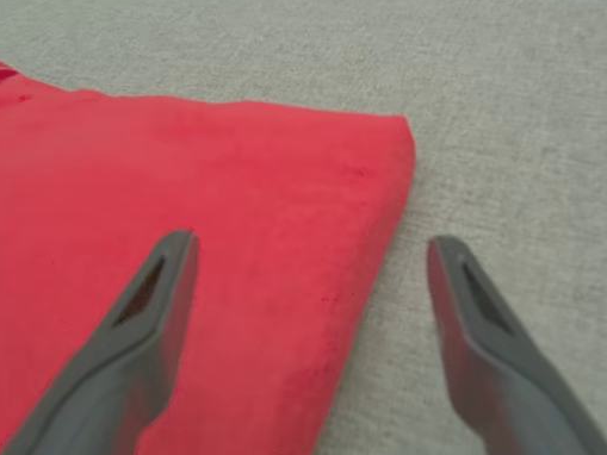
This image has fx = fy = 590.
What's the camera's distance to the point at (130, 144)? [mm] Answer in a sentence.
It's about 181 millimeters away.
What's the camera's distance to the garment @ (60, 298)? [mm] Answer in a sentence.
It's about 139 millimeters away.
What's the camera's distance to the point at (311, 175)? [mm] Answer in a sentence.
It's about 164 millimeters away.
